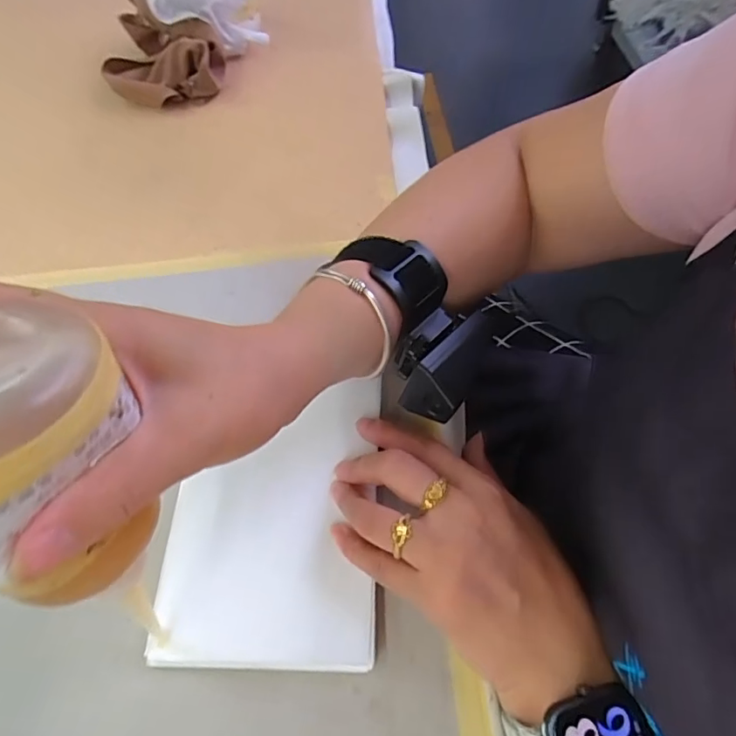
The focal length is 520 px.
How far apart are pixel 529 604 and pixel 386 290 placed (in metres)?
0.160

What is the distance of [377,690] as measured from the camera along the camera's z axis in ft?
0.844

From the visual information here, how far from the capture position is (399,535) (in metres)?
0.243

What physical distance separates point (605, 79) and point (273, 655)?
211.3cm

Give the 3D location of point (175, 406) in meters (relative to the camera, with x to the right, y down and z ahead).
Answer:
(-0.066, 0.013, 0.181)

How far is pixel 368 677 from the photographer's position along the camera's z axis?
0.260 metres

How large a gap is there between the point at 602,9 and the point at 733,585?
2.040m

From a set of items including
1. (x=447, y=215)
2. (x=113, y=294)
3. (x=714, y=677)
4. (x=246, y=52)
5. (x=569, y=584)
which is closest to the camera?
(x=714, y=677)

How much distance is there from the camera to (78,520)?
6.17 inches

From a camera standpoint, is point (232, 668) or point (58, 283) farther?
point (58, 283)

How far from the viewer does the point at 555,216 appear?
305 millimetres

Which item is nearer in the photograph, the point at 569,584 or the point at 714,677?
the point at 714,677

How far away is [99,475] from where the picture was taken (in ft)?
0.535

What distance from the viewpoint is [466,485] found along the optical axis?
26.7cm

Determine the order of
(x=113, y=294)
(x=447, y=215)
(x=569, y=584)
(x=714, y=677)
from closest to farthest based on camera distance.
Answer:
(x=714, y=677)
(x=569, y=584)
(x=447, y=215)
(x=113, y=294)

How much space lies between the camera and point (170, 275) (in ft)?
1.260

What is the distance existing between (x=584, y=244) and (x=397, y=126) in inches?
8.52

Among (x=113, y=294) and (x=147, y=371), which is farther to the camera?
(x=113, y=294)

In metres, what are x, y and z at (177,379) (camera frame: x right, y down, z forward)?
(-0.067, 0.004, 0.186)

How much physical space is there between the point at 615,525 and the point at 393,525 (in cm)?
10.7

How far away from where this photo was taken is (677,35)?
1.448m

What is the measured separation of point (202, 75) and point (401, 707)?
1.612 feet

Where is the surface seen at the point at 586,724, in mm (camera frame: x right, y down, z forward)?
(90, 146, 219)
